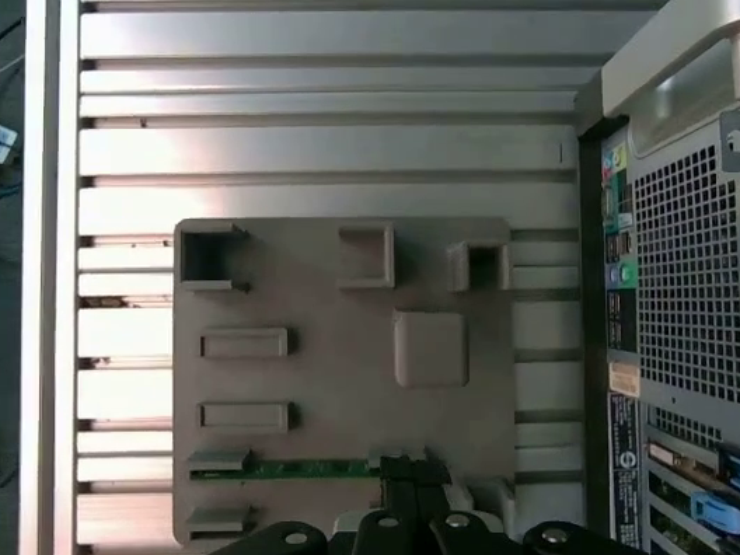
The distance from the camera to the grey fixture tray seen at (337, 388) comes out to 0.35 metres.
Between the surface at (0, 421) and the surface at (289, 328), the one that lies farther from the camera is the surface at (0, 421).
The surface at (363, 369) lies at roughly 0.35 metres from the camera.
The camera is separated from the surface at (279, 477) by 0.33 metres.
